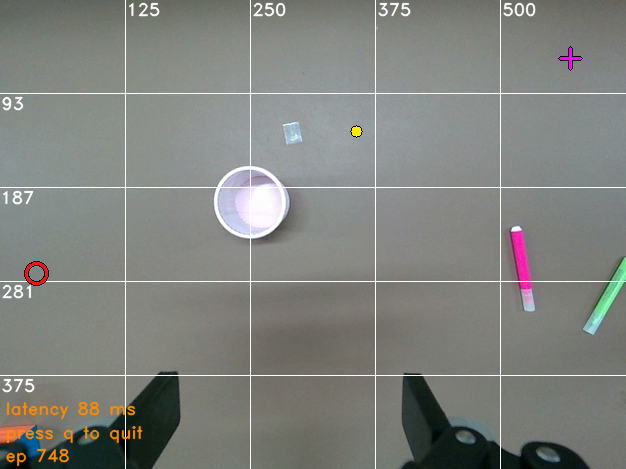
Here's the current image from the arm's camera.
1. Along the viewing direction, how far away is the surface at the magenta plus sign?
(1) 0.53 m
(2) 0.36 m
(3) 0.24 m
(1) 0.53 m
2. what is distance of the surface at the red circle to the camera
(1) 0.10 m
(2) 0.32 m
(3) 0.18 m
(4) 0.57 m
(4) 0.57 m
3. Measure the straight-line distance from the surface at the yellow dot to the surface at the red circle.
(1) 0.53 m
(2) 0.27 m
(1) 0.53 m
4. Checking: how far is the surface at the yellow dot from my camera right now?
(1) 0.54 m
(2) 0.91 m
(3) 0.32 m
(1) 0.54 m
